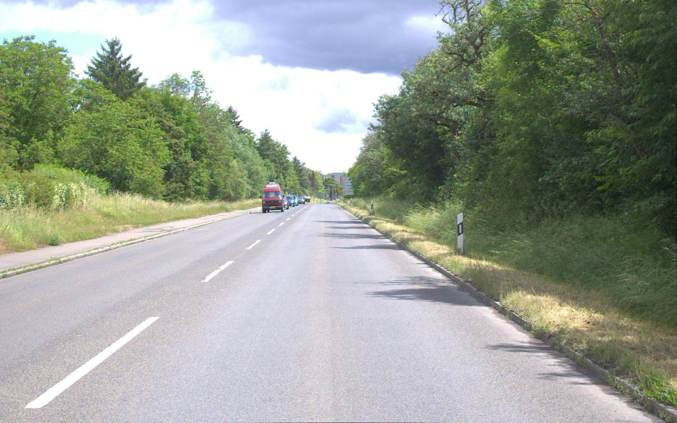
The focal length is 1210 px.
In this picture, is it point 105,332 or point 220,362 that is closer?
point 220,362

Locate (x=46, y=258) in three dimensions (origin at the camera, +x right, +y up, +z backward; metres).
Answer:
(-7.26, -1.28, -30.24)

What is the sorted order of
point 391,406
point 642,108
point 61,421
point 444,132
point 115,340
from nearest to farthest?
point 61,421
point 391,406
point 115,340
point 642,108
point 444,132

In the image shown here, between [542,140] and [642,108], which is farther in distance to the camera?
[542,140]

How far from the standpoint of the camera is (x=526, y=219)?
34.0m

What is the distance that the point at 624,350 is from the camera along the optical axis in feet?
33.8

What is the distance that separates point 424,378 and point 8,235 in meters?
24.7

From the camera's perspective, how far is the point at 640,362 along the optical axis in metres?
9.80

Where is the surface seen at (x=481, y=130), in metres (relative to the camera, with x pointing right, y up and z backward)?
(5.34, 2.80, -44.37)

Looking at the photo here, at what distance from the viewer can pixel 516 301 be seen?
16.0m

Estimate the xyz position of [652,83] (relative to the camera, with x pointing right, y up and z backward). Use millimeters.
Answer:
(5008, 1955, -19127)

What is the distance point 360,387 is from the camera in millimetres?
9598

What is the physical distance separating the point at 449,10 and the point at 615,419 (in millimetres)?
36714

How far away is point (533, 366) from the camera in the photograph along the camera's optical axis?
10872 millimetres

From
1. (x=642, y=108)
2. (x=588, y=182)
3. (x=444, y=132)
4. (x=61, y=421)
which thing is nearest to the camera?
(x=61, y=421)

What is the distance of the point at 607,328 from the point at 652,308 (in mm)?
3176

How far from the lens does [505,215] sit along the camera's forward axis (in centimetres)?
3451

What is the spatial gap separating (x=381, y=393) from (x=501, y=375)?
53.5 inches

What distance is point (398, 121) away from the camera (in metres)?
65.6

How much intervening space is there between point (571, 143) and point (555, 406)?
2370 cm

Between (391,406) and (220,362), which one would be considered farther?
(220,362)

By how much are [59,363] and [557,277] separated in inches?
482

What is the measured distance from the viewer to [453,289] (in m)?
19.8
